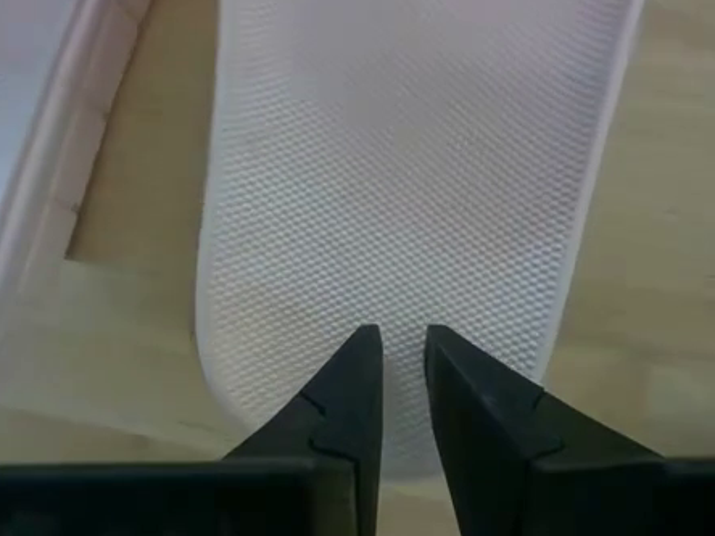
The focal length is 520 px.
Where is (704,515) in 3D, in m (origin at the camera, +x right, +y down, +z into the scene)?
(0.024, 0.017, 0.036)

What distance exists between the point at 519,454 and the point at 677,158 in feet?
0.84

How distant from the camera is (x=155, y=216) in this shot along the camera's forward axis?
268mm

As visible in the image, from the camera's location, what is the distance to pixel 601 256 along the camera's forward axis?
261mm

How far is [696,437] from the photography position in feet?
0.83

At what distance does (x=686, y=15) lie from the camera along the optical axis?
26.2 cm

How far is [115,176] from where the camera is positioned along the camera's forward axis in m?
0.27

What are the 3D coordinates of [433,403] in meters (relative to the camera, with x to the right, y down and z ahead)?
(0.014, 0.025, 0.098)

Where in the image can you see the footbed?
(401, 295)

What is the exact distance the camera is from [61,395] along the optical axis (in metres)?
0.27

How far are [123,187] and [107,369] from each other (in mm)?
94

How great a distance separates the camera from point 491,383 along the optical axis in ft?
0.26

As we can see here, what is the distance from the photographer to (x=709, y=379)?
0.839 feet

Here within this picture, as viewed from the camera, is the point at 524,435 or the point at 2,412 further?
the point at 2,412

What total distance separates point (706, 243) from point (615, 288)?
0.05 m

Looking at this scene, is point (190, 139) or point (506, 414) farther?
point (190, 139)

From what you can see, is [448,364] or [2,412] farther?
[2,412]

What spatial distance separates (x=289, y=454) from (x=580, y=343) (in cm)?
23.6
